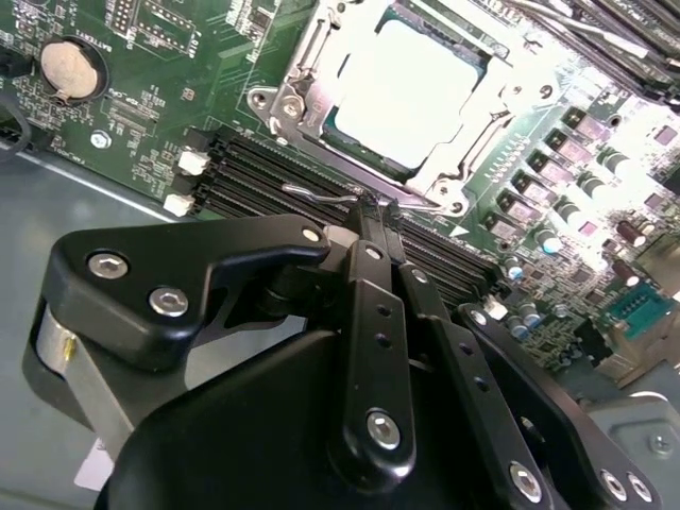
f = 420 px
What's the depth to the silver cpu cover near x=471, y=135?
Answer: About 6 in.
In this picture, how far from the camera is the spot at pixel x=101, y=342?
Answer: About 3 in.
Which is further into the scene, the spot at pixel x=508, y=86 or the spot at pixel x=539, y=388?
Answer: The spot at pixel x=508, y=86.
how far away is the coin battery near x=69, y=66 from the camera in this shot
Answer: About 6 in.
